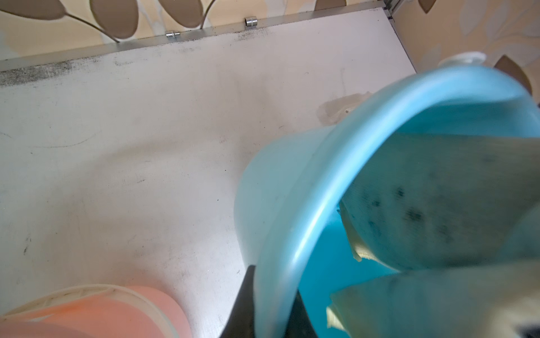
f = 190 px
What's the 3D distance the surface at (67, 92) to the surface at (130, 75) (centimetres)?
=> ~9.8 centimetres
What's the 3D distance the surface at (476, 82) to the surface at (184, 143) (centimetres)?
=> ~34.0 centimetres
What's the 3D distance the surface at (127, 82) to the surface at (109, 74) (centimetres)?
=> ~3.3 centimetres
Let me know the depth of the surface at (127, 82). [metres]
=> The camera is 0.333 metres from the surface at (127, 82).
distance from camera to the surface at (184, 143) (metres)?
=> Close to 0.327 metres.
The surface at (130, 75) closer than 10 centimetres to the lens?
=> No
